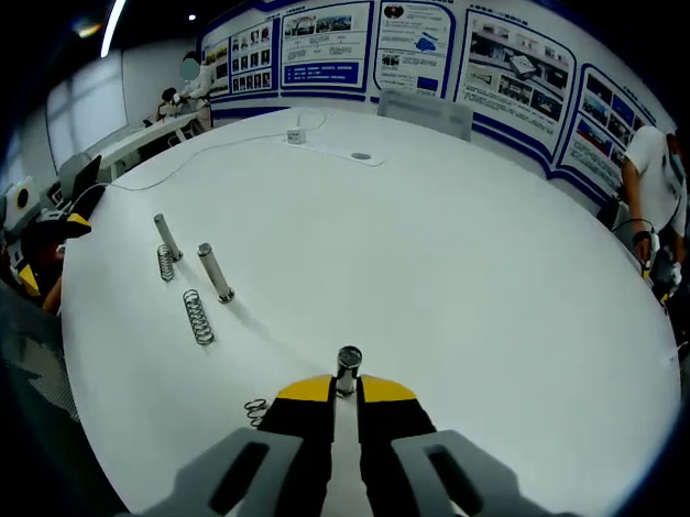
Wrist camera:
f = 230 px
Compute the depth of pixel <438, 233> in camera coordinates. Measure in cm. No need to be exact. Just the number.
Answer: 27
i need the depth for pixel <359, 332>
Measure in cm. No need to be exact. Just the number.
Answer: 17
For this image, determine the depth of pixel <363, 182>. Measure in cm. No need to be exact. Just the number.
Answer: 35
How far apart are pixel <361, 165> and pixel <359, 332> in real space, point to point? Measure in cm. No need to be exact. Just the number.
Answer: 33
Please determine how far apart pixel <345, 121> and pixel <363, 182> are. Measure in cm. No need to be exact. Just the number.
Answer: 51
